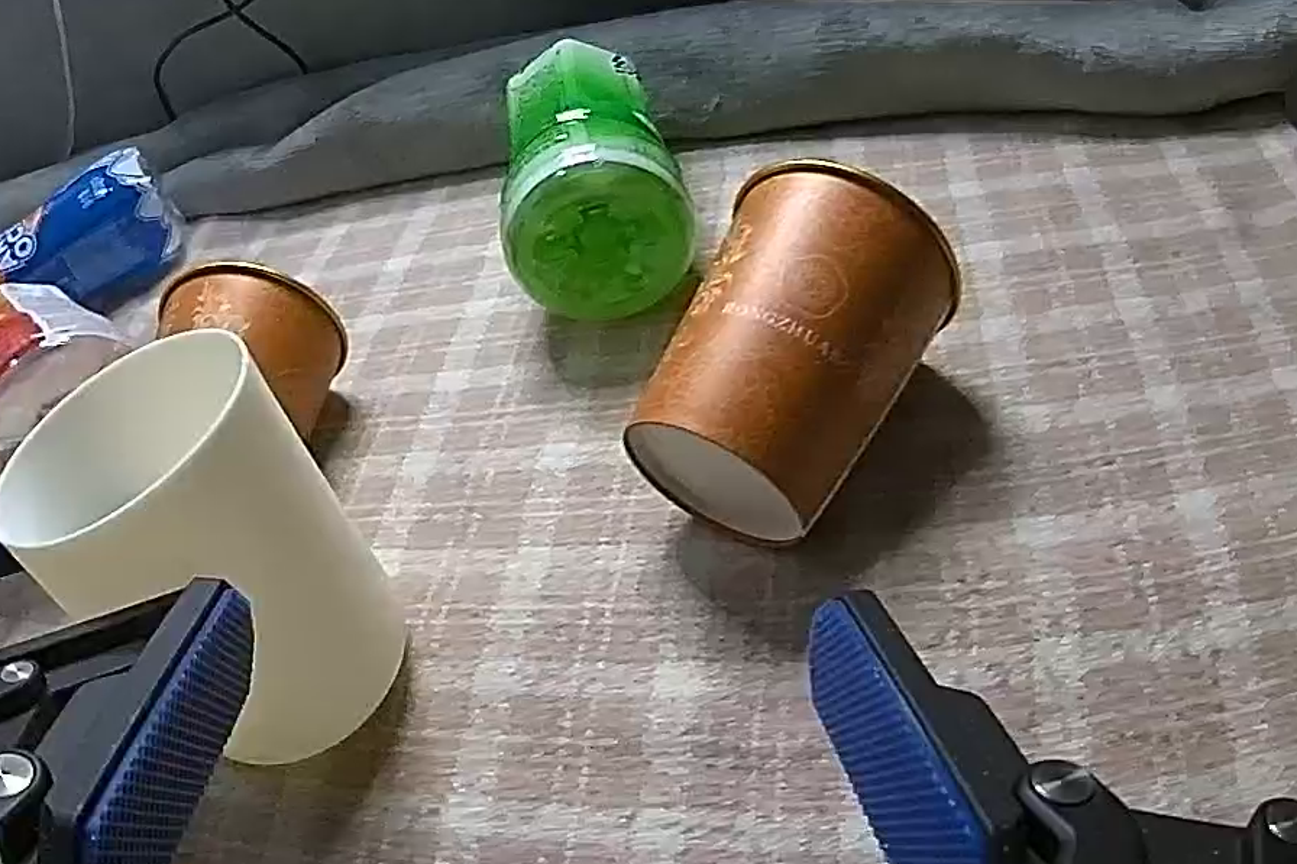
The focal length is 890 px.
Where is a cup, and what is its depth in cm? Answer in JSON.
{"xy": [818, 308], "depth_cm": 20.7}
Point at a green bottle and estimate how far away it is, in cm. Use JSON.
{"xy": [592, 197], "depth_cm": 28.2}
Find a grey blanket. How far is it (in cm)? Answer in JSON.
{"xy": [753, 67], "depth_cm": 35.5}
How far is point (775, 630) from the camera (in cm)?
20.9
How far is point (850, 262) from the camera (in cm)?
21.1
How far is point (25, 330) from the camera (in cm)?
28.2
